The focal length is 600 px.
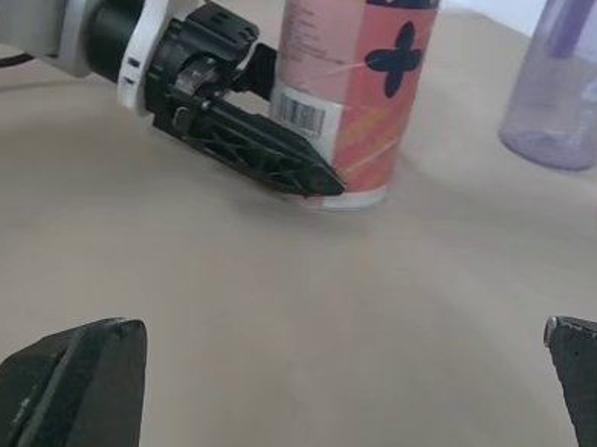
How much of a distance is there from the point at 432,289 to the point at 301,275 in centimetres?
5.4

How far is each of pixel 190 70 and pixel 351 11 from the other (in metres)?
0.076

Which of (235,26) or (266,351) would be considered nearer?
(266,351)

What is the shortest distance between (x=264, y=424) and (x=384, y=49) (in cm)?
15.9

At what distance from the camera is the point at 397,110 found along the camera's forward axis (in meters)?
0.275

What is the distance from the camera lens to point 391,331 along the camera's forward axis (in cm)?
21.4

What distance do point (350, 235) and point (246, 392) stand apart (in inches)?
4.28

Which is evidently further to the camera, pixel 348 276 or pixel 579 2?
pixel 579 2

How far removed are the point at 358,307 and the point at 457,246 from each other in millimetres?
75

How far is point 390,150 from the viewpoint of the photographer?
0.942 feet

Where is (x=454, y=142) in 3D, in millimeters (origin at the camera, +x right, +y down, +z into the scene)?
(99, -51, 388)

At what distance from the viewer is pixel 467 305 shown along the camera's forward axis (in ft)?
0.776

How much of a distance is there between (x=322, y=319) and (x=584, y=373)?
0.130 meters

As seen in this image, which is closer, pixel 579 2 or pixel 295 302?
pixel 295 302

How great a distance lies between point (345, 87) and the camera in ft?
0.847

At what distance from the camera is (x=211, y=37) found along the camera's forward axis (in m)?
0.278

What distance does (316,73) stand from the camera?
0.259 metres

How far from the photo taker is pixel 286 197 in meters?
0.289

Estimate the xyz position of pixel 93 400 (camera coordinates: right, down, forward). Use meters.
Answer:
(-0.024, 0.021, 0.069)

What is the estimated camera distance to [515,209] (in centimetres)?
32.0

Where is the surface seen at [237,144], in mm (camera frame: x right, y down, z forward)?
(-27, -35, 271)
